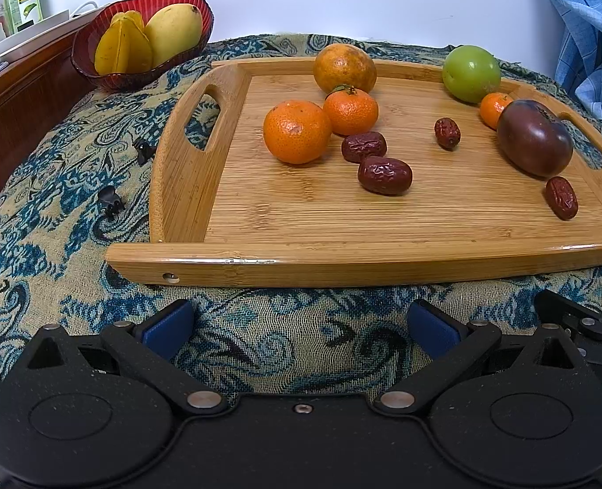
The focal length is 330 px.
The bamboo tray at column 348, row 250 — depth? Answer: 0.138 m.
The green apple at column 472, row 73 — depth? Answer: 0.242 m.
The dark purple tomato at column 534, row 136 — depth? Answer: 0.178 m.
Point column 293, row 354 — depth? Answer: 0.137 m.
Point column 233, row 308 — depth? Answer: 0.148 m.
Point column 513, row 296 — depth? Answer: 0.147 m.
